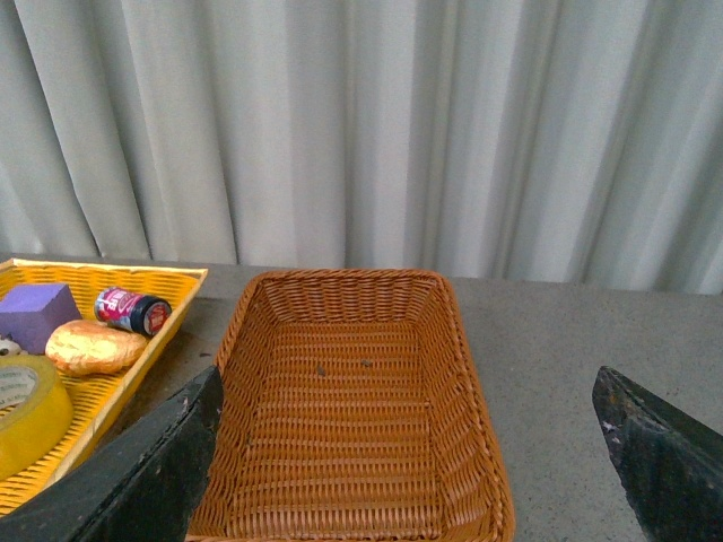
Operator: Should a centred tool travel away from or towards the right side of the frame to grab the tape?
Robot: away from
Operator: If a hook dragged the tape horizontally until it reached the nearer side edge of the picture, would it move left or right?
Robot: left
